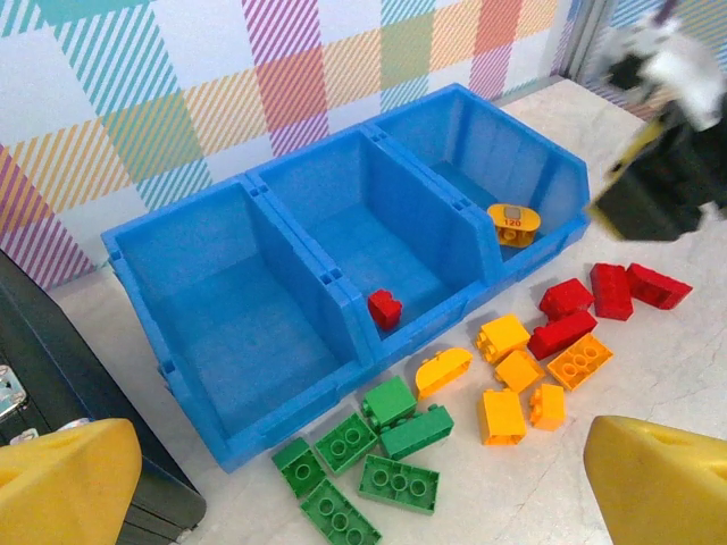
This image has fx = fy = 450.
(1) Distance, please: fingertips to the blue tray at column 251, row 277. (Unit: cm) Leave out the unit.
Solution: 44.9
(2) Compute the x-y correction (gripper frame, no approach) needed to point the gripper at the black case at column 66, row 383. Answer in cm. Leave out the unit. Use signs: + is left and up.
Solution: (+15.2, -8.0)
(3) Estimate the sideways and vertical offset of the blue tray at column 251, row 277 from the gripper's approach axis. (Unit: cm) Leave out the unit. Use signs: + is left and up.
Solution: (+12.3, -16.1)
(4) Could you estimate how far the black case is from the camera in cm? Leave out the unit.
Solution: 23.0
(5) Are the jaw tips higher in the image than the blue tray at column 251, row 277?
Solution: no
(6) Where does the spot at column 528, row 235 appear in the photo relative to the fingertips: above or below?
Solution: above
